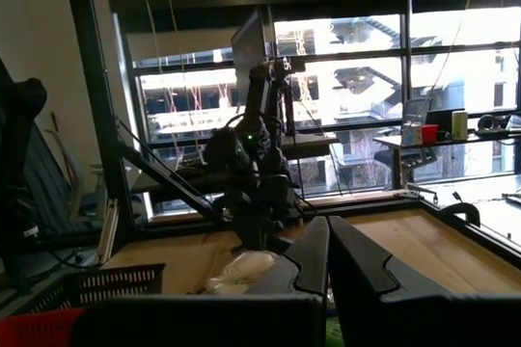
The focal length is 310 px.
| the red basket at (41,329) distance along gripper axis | 7 inches. |
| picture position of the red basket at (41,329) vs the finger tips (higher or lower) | Lower. |
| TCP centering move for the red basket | Left 12 inches and down 9 inches. |
